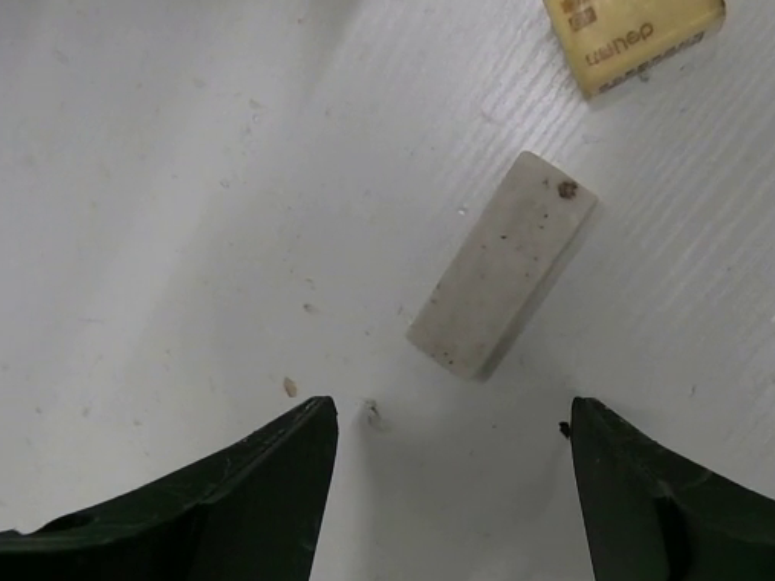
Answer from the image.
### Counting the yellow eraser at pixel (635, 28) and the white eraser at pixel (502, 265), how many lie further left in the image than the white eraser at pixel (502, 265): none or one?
None

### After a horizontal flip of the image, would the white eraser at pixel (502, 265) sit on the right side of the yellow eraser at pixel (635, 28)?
Yes

